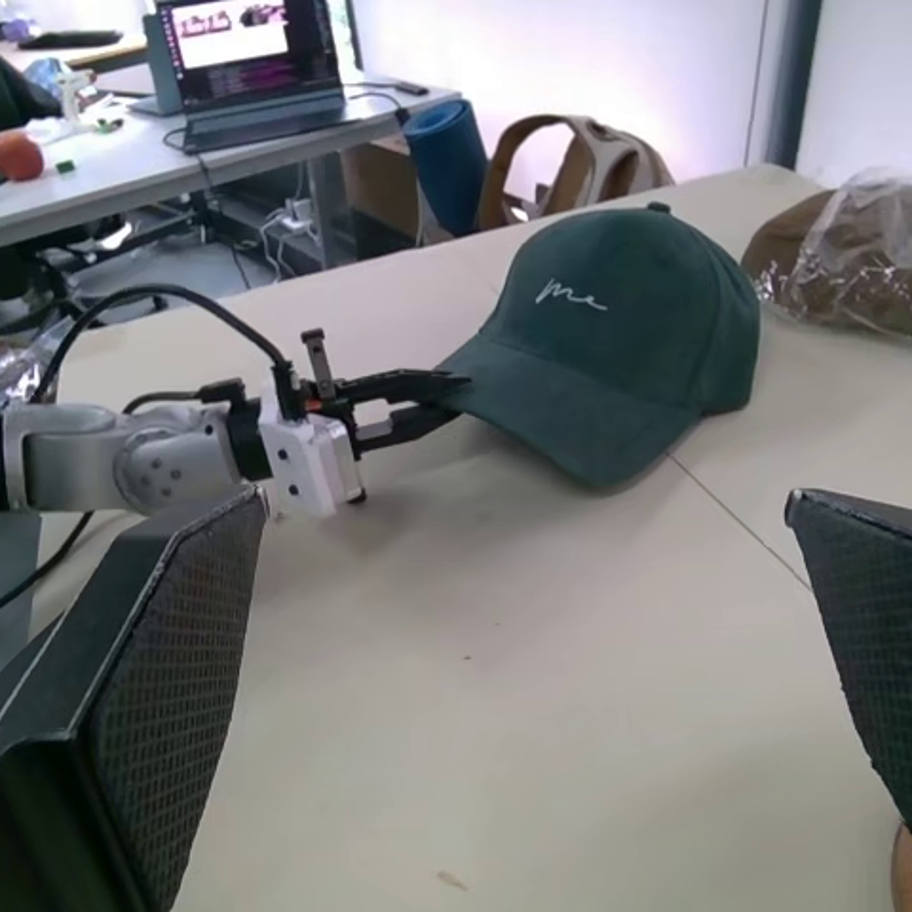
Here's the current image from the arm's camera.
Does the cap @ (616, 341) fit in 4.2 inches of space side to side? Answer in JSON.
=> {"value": false}
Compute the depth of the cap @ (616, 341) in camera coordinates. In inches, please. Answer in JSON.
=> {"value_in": 19}
